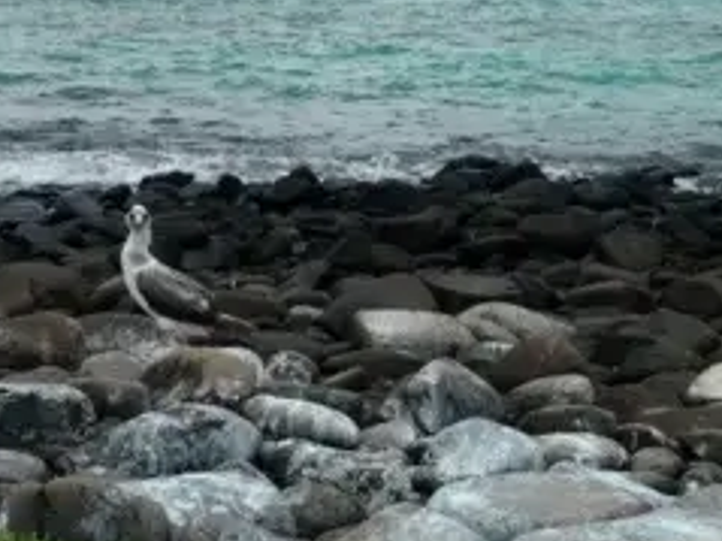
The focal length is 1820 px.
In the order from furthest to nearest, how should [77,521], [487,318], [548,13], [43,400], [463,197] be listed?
[548,13] → [463,197] → [487,318] → [43,400] → [77,521]

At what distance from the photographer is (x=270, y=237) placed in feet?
48.7

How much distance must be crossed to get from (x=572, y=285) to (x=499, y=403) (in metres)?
4.52

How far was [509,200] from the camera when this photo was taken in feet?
55.0

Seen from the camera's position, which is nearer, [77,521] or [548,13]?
[77,521]

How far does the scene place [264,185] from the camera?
1811 cm

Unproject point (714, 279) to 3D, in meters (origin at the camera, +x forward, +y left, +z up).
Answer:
(13.25, -2.57, -0.07)

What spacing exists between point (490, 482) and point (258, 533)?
105 cm

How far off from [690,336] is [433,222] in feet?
14.2

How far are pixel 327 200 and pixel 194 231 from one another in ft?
8.69

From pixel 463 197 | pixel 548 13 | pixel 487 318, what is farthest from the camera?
pixel 548 13

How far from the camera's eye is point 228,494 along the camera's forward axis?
693cm

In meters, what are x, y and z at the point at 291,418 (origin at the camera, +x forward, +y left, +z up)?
(8.13, 0.31, -0.66)

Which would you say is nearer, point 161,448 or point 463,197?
point 161,448

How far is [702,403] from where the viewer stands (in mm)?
9411

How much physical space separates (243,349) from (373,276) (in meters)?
3.48

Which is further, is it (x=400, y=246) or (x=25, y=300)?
(x=400, y=246)

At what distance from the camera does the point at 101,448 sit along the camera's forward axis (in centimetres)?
766

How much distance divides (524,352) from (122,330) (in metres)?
2.40

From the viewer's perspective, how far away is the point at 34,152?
2258 centimetres

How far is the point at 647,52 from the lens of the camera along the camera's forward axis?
129 ft

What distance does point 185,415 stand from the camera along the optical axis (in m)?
7.76

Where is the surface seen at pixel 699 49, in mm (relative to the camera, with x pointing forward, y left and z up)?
(40341, -7517, 4900)
